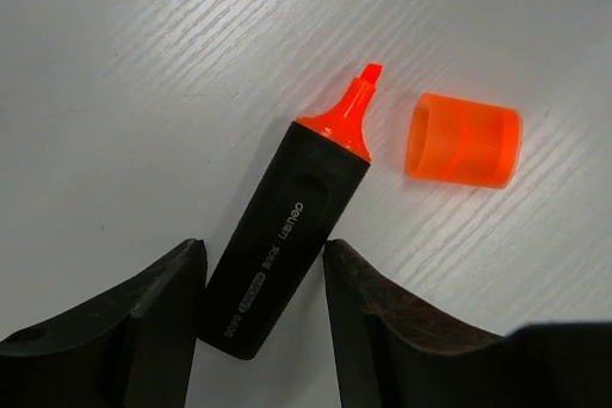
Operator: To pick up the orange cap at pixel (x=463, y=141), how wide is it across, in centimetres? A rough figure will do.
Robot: Approximately 3 cm
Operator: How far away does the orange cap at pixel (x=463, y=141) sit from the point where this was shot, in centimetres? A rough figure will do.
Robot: Approximately 14 cm
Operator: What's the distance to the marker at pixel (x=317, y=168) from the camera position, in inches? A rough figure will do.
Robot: Approximately 5 in
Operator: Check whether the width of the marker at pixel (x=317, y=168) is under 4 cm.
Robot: Yes
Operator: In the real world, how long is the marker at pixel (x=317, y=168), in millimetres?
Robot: Approximately 101 mm
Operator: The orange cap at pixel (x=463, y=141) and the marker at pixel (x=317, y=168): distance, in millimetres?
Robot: Approximately 46 mm
